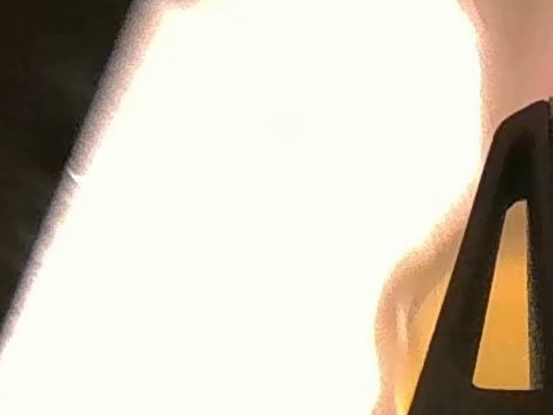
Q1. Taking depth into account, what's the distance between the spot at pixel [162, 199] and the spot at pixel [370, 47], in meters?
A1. 0.098m

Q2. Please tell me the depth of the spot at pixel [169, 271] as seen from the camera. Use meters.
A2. 0.341m

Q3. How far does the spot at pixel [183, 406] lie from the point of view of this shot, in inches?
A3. 13.8in

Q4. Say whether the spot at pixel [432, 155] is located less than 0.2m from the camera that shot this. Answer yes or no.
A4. no

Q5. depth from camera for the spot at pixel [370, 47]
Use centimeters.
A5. 33.6cm

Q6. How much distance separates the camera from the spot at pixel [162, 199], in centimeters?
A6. 33.8cm

